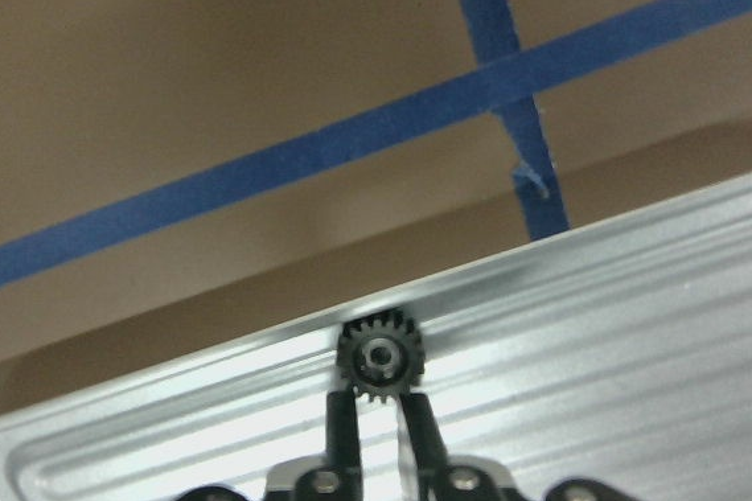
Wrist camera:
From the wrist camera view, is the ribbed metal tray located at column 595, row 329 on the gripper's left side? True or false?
False.
